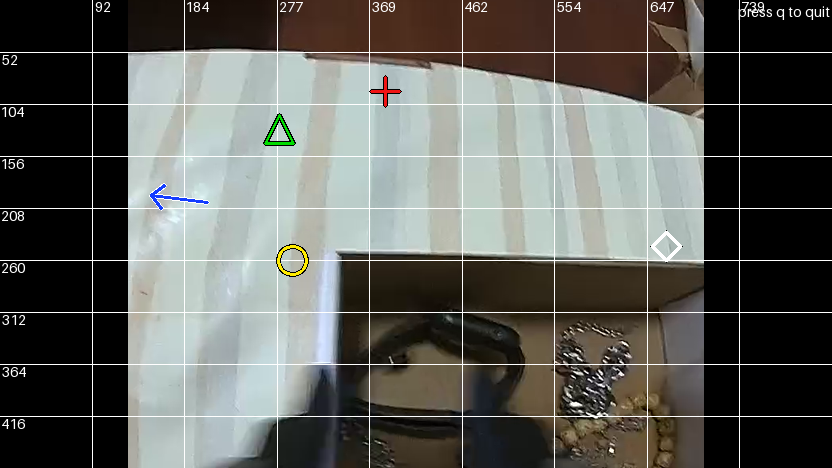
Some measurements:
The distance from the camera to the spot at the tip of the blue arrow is 21.9 cm.
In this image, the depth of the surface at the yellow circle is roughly 21.9 cm.
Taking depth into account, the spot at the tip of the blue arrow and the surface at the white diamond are 27.9 cm apart.
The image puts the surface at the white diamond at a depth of 25.5 cm.
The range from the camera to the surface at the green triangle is 24.2 cm.
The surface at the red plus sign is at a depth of 26.1 cm.
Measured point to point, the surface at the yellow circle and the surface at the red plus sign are 10.7 cm apart.
